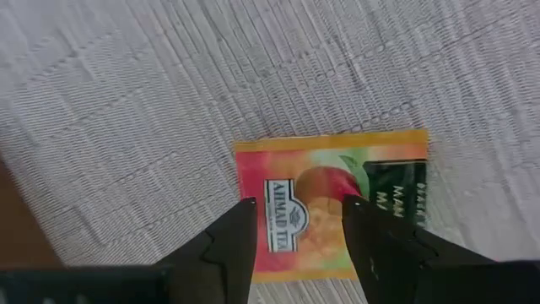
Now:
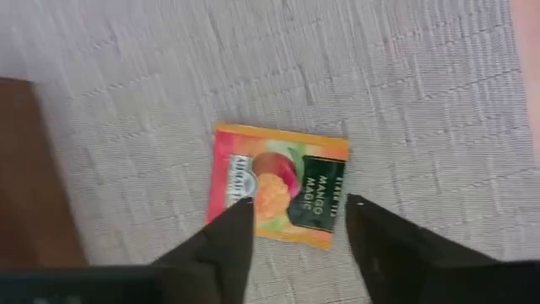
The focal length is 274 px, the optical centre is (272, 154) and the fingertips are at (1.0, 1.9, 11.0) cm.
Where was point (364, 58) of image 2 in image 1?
[430, 5]
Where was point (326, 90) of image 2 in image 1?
[380, 64]
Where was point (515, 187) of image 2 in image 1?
out of view
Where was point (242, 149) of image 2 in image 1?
[277, 170]
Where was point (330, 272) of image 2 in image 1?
out of view
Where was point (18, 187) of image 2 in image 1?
out of view
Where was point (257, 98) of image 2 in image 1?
[283, 95]
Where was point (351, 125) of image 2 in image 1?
[424, 106]
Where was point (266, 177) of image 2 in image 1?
[318, 202]
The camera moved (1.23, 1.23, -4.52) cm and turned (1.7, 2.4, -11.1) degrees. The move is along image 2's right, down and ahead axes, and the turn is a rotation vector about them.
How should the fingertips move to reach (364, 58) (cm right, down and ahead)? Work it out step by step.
In image 1: (430, 5)
Lens distortion: small
With the camera's turn undone = (430, 5) rotated by (-1.7, -2.4, 11.1) degrees = (437, 49)
Shift in x = 437 - 364 = 73 px
Pixels from centre = 437 - 272 = 165 px
Depth = (focal length · move right - pixels from centre · move ahead) / shift = (274 · 1.23 - 165 · (-4.52)) / 73 = (337.02 - (-745.8)) / 73 = 1082.82 / 73 = 14.8 cm
Right of the camera = (x - centre x) · depth / focal length = (364 - 272) · 14.8 / 274 = 5.0 cm
Down from the camera = (y - centre y) · depth / focal length = (58 - 154) · 14.8 / 274 = -5.2 cm
Offset = (right, down, depth) - fingertips = (5.0, -5.2, 14.8) - (1.0, 1.9, 11.0) = (4.0, -7.1, 3.8) cm
Between the fingers? no
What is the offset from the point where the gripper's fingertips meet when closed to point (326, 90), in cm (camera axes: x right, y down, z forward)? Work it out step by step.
In image 1: (380, 64)
Lens distortion: small
With the camera's turn undone = (380, 64) rotated by (-1.7, -2.4, 11.1) degrees = (380, 95)
Shift in x = 380 - 326 = 54 px
Pixels from centre = 380 - 272 = 108 px
Depth = (focal length · move right - pixels from centre · move ahead) / shift = (274 · 1.23 - 108 · (-4.52)) / 54 = (337.02 - (-488.16)) / 54 = 825.18 / 54 = 15.3 cm
Right of the camera = (x - centre x) · depth / focal length = (326 - 272) · 15.3 / 274 = 3.0 cm
Down from the camera = (y - centre y) · depth / focal length = (90 - 154) · 15.3 / 274 = -3.6 cm
Offset = (right, down, depth) - fingertips = (3.0, -3.6, 15.3) - (1.0, 1.9, 11.0) = (2.0, -5.5, 4.3) cm
Between the fingers? no
